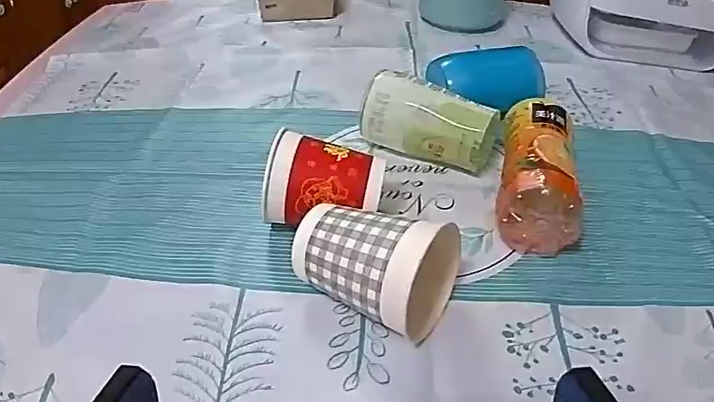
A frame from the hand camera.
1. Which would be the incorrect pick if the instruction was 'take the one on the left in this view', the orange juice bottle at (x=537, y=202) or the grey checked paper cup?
the orange juice bottle
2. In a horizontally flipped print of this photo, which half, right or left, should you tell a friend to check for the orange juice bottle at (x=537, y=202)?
left
